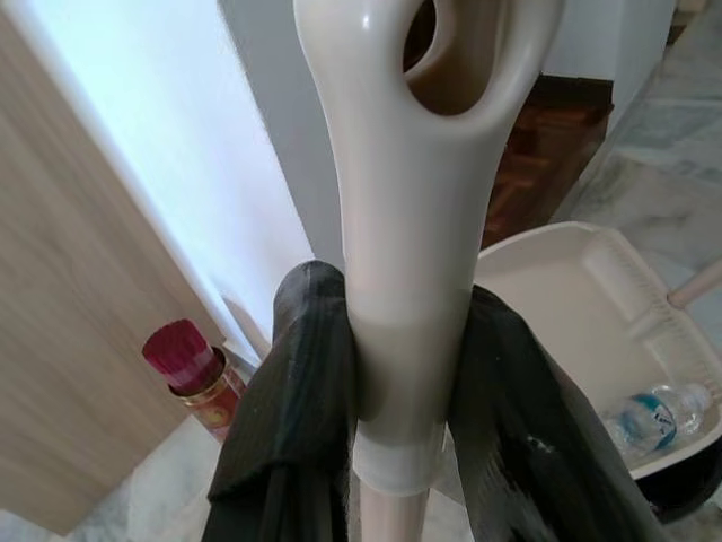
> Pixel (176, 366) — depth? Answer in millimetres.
789
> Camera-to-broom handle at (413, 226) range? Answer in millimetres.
64
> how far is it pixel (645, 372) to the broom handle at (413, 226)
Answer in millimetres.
482
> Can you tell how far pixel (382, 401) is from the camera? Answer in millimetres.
82
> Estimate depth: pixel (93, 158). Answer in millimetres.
762
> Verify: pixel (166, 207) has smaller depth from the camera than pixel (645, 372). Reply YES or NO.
NO
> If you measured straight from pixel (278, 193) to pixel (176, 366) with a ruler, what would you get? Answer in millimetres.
501
